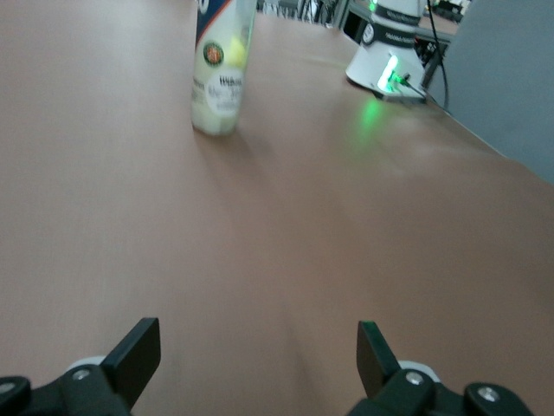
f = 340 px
In this image, the depth of pixel column 220, row 261 is roughly 0.328 m.
Pixel column 130, row 16 lies at roughly 0.888 m from the camera.
Taking depth into account, pixel column 488, row 270 and pixel column 367, row 388 are 0.354 m apart.
The depth of pixel column 367, row 388 is 0.134 m.
Seen from the camera, pixel column 488, row 270 lies at a depth of 0.410 m.
